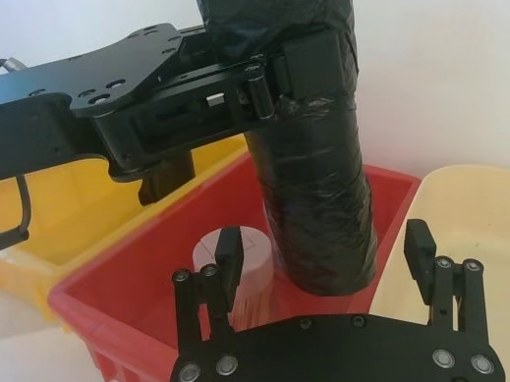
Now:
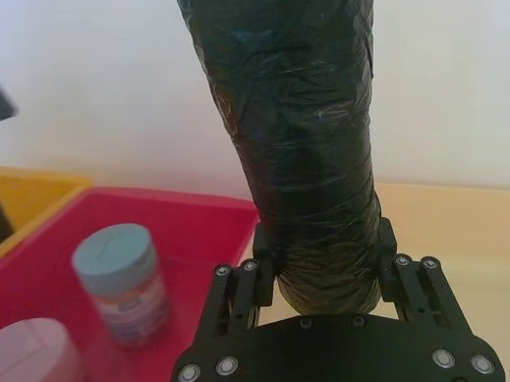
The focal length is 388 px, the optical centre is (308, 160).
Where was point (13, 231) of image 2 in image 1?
[194, 175]
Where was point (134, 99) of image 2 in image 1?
hidden
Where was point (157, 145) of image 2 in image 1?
hidden
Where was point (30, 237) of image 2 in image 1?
[218, 176]
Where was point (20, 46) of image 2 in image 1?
hidden
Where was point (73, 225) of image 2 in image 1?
[244, 174]
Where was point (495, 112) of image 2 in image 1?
out of view
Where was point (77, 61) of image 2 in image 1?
hidden
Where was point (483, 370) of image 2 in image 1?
on the gripper
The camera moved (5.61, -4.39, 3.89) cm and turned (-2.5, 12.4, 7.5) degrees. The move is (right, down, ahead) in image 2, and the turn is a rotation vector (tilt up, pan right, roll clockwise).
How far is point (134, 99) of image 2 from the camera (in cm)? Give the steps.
Same point in image 1: hidden, so can't triangulate
Estimated depth ≈ 34.6 cm
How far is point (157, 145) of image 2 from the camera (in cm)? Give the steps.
Same point in image 1: hidden, so can't triangulate
Estimated depth ≈ 36.7 cm
